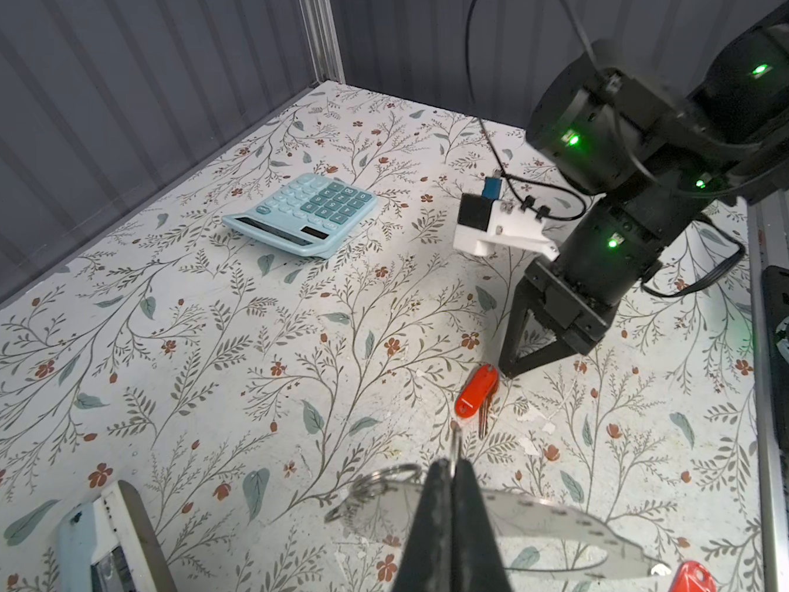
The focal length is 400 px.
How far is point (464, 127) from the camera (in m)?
0.637
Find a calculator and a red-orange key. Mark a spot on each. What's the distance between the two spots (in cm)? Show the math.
Calculator: at (305, 217), depth ≈ 46.6 cm
Red-orange key: at (481, 384), depth ≈ 34.4 cm
Offset across the image ≈ 24.5 cm
Depth offset = 46.6 − 34.4 = 12.2 cm
Straight-line distance = √(offset across the image² + depth offset²) = √(24.5² + 12.2²) = 27.4 cm
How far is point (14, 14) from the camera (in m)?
0.388
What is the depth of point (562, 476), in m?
0.308
